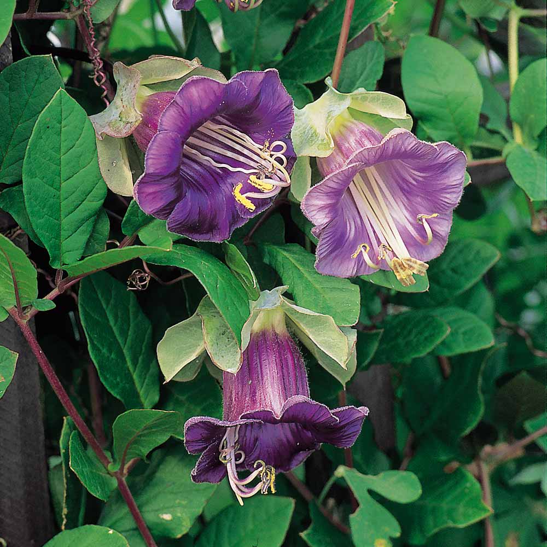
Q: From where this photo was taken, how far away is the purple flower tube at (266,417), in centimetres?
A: ~35.9 cm
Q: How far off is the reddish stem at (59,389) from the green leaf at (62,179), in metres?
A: ~0.076 m
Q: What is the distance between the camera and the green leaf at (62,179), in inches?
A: ~13.9 in
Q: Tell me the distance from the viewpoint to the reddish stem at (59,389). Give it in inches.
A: ~14.8 in
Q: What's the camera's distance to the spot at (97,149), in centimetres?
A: ~36.1 cm
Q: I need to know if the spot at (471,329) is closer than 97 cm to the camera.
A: Yes
